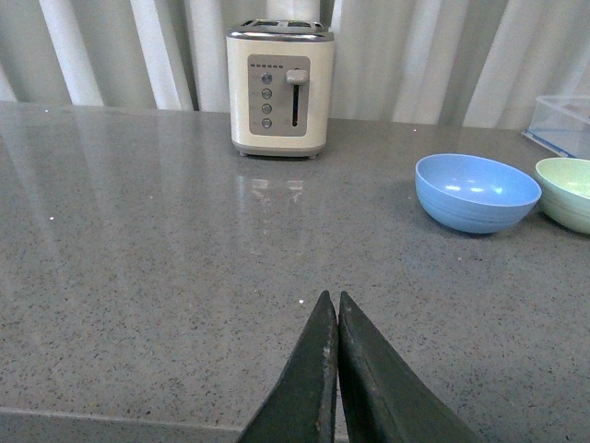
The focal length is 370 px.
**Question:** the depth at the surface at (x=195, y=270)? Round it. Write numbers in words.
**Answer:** Thirty-five centimetres

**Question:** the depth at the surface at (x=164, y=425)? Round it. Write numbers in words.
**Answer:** Twenty-two centimetres

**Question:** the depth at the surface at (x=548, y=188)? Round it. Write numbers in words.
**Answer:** Forty-two centimetres

